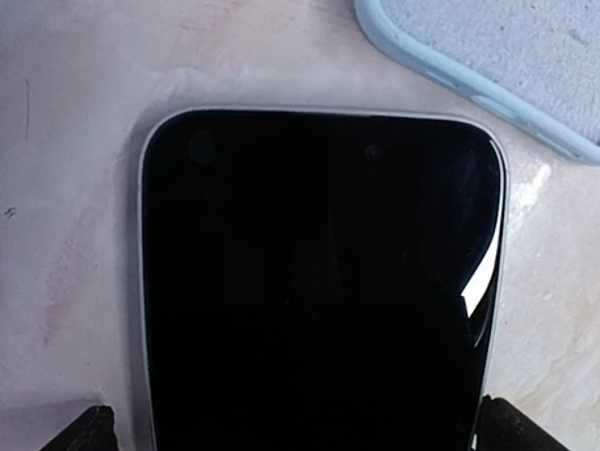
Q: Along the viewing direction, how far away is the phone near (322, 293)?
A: 9.1 cm
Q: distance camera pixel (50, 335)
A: 9.4 cm
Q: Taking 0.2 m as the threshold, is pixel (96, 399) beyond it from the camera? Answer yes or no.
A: No
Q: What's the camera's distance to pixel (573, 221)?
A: 9.8 cm
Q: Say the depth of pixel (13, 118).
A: 8.8 cm
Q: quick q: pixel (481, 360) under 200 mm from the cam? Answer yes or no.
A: Yes
